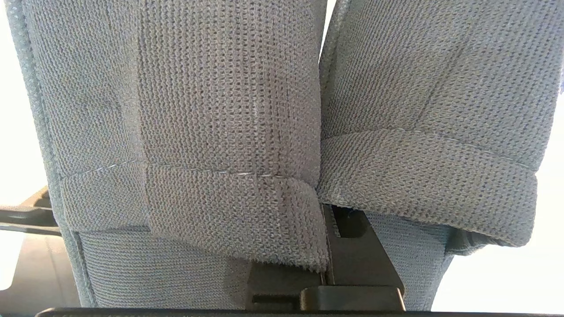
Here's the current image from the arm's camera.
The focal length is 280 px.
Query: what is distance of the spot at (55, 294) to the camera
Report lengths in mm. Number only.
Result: 296
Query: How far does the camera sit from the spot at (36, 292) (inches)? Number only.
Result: 11.7
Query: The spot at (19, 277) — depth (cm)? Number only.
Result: 29.4
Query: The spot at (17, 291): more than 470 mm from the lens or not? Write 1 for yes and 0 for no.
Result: 0
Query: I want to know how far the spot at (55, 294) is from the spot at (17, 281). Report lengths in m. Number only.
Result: 0.041
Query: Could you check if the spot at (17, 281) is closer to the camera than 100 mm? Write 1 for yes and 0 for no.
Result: 0
